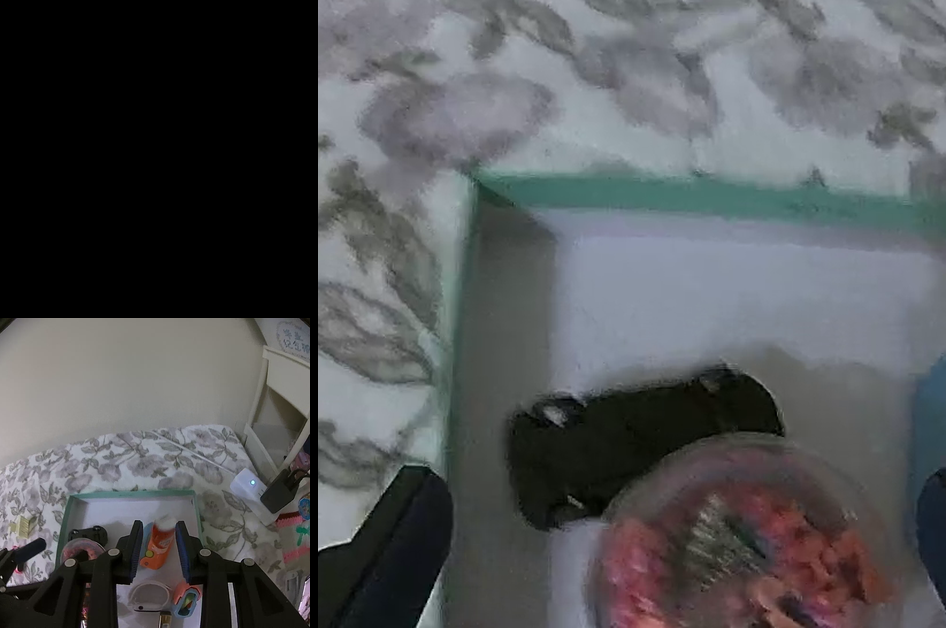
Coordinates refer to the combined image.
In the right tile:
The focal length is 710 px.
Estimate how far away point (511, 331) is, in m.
0.214
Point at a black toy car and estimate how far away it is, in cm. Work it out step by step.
Position in the image: (638, 443)
Edges: (508, 474), (774, 398)
Span in pixels = sqrt((774 - 508)^2 + (474 - 398)^2) = 277 px
Real span: about 7.5 cm
Distance from the camera = focal length * real span / span in pixels = 710 * 7.5 / 277 = 19.2 cm
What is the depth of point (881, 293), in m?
0.245
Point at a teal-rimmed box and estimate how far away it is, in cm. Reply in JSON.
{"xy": [776, 195], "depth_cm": 22.6}
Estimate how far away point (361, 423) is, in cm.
19.4
